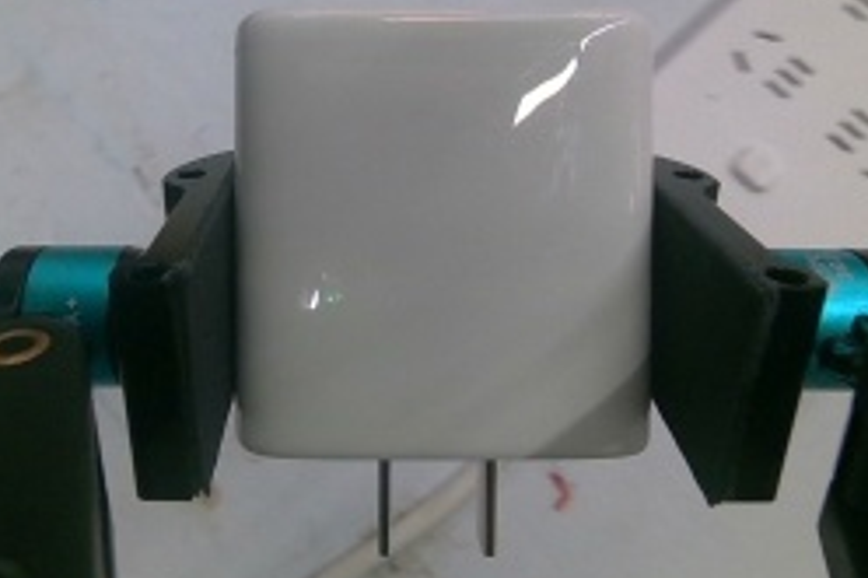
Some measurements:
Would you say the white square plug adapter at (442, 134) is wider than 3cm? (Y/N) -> Y
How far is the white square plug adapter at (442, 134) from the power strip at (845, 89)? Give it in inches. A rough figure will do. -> about 8in
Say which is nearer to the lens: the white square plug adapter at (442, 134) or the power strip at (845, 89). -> the white square plug adapter
